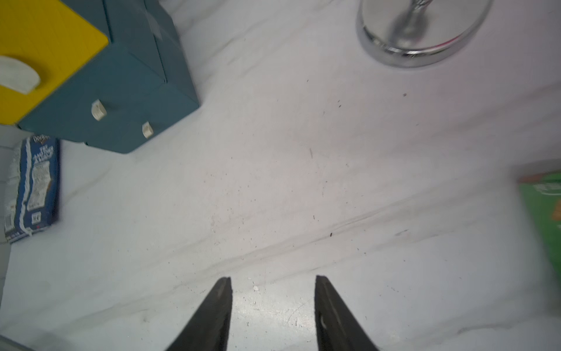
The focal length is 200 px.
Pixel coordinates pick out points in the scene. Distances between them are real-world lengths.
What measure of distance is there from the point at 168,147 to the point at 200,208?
12.9 centimetres

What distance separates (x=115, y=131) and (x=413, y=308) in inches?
19.06

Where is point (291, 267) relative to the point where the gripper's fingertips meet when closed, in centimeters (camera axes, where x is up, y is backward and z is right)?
(-6.8, -17.8, 2.3)

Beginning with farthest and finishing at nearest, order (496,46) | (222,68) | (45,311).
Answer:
(45,311), (222,68), (496,46)

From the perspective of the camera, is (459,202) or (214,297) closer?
(214,297)

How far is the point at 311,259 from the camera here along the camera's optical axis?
0.874ft

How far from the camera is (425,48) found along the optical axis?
257mm

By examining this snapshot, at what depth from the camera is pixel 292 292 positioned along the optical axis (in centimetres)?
26.8

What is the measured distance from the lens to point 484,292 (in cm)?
21.1

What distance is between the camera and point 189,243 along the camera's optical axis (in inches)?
12.78

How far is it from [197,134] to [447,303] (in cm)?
40.6

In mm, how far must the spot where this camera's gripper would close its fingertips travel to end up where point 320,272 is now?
190

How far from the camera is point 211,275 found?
306 millimetres

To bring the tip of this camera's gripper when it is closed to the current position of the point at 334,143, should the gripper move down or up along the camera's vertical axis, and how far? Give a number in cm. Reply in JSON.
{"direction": "up", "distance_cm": 9.3}

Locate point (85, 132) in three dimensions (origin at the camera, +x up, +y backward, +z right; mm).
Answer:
(61, -300, -288)

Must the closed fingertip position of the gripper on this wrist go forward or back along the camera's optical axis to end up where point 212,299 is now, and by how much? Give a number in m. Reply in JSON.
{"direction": "back", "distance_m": 0.019}

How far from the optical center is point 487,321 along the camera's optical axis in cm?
20.7

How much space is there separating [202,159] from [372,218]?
10.81 inches

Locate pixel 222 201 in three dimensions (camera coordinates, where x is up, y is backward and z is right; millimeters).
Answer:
(-39, -317, -82)

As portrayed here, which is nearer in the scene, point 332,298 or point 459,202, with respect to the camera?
point 332,298

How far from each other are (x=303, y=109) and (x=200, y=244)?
25.7 centimetres

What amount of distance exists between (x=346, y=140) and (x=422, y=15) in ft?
0.585

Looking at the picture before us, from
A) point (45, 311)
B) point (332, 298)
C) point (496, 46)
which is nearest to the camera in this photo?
point (332, 298)

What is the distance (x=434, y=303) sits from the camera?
0.222 m

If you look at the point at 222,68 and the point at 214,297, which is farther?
the point at 222,68

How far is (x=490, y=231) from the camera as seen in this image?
216 millimetres

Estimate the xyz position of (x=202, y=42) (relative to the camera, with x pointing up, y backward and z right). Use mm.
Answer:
(237, -374, -137)
